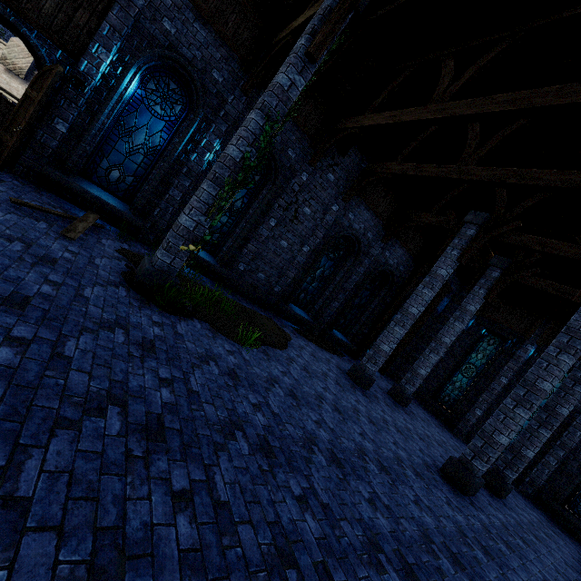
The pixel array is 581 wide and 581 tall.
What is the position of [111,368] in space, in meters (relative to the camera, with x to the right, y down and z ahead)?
(-1.99, 0.86, 3.22)

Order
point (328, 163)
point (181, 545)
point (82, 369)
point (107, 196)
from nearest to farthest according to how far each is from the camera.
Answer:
point (181, 545) → point (82, 369) → point (107, 196) → point (328, 163)

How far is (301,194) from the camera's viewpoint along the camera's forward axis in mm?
10539

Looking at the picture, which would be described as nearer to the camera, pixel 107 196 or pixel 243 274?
pixel 107 196

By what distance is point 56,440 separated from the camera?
2.18 m

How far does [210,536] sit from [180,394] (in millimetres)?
1628

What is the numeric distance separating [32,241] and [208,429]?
4.14 m

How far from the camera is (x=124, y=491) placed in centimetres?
216

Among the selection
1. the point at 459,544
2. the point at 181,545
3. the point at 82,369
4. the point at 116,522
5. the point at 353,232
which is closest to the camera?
the point at 116,522

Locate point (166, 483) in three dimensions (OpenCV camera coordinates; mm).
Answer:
(-1037, 1615, 2432)

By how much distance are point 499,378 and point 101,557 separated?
1681 centimetres

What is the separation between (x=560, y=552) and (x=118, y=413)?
11974 millimetres

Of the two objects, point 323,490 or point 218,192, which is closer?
point 323,490

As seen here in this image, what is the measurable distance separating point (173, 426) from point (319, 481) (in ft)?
6.80

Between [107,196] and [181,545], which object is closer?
[181,545]

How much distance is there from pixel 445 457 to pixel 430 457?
1.49 m

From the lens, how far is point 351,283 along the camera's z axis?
43.5 feet

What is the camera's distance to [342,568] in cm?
280

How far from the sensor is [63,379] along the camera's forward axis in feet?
8.85

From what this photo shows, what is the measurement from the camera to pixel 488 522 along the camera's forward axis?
6.46 m

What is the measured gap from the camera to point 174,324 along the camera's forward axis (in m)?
5.23

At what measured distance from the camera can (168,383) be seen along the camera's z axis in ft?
11.9

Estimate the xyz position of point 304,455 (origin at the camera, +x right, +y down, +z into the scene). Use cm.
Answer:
(20, 235, 414)
